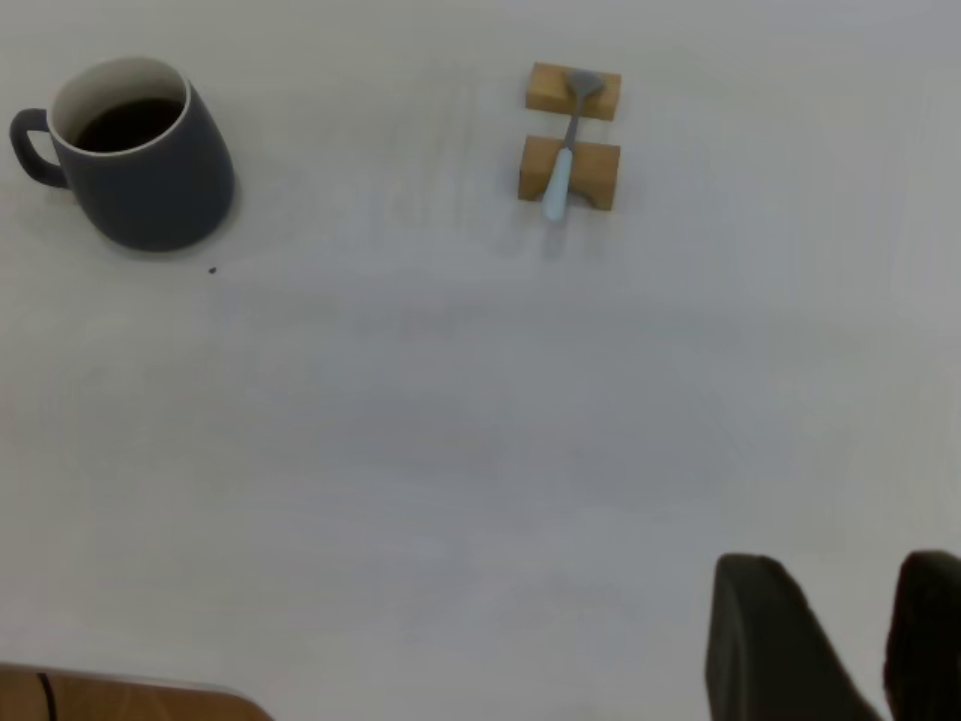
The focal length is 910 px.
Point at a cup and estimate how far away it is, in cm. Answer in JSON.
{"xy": [158, 194], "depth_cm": 52.5}
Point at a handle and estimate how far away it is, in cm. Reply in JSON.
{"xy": [556, 199], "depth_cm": 55.5}
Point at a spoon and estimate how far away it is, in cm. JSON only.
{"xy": [586, 83], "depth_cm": 61.5}
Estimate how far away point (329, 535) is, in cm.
48.0
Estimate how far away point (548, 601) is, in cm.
46.4
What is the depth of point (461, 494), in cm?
49.1
